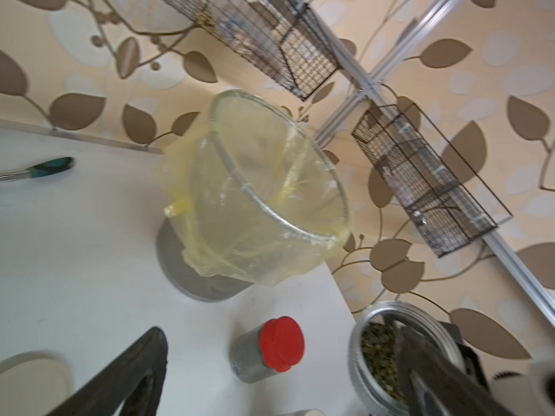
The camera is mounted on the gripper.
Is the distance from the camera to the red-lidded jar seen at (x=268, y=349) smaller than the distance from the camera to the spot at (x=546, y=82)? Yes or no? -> yes
